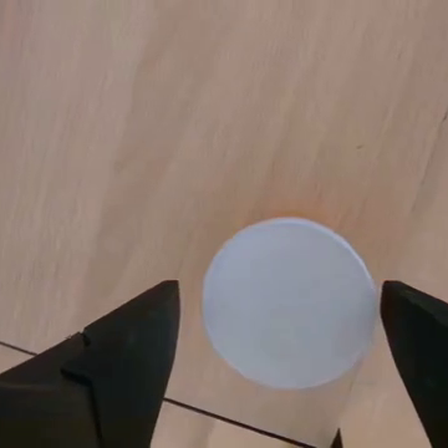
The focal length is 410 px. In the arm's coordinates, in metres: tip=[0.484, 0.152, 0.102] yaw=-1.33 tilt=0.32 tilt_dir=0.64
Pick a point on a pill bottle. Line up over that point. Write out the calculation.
Pill bottle: pixel (286, 303)
Where the gripper would land: (286, 295)
Error right in the image ≈ 0.000 m
Error up in the image ≈ 0.000 m
Image right, in the arm's axes = (cos(yaw), sin(yaw)) = (cos(-1.33), sin(-1.33)) = (0.238, -0.971)
Image up, in the arm's axes = (-sin(yaw), cos(yaw)) = (0.971, 0.238)
Move = error right × image right + error up × image up = 0.000 × (0.238, -0.971) + 0.000 × (0.971, 0.238) = (0.000, 0.000) m
Goal = tip + move = (0.484, 0.152) + (0.000, 0.000) = (0.484, 0.152) m
Distance to move = √(0.000² + 0.000²) = 0.000 m
Lined up already (within 0.02 m)? 0.000 < 0.02, so yes
